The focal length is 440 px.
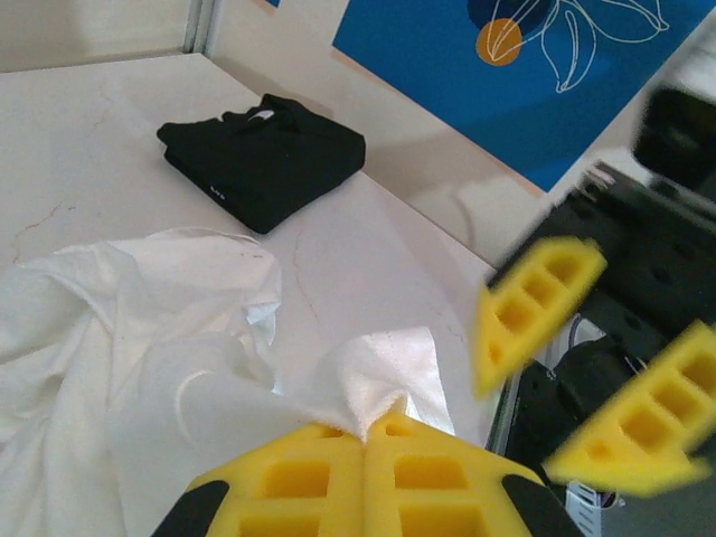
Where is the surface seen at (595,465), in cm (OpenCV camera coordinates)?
(6.9, 5.8, 12.7)

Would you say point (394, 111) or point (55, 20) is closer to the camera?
point (55, 20)

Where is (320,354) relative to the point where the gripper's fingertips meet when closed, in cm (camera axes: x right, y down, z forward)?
(-4.0, 5.1, 34.8)

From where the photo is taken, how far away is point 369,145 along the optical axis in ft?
2.48

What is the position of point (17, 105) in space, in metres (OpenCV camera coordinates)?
(-0.386, -0.184, 0.493)

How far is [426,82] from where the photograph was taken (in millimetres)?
668

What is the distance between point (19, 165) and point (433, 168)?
551 millimetres

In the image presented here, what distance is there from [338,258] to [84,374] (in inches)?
12.73

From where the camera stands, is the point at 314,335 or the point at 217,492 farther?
the point at 314,335

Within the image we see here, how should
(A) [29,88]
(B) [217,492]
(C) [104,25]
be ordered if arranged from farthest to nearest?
(C) [104,25]
(A) [29,88]
(B) [217,492]

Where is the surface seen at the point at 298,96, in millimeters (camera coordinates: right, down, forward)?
(-106, -300, 770)

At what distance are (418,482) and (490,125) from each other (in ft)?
2.17

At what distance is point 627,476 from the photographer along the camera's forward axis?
0.403 feet

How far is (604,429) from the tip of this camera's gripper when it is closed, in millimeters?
79

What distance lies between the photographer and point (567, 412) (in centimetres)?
43.8

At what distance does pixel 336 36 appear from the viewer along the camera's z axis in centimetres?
69.3

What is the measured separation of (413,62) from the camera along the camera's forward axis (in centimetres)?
66.3

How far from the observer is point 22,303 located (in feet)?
1.00

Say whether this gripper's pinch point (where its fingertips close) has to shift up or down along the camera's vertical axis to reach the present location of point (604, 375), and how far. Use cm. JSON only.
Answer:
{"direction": "down", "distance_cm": 6.2}

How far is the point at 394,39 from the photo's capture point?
0.66 m

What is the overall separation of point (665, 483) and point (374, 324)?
38.3cm

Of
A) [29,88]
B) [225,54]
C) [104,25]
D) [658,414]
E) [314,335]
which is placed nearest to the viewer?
[658,414]

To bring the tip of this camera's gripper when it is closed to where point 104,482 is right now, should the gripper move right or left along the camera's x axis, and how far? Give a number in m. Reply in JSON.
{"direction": "left", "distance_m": 0.149}

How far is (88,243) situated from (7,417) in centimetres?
18.7

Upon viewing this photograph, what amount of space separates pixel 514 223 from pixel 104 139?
593 mm

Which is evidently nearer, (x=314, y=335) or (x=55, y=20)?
(x=314, y=335)

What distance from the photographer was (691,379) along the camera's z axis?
0.427 ft
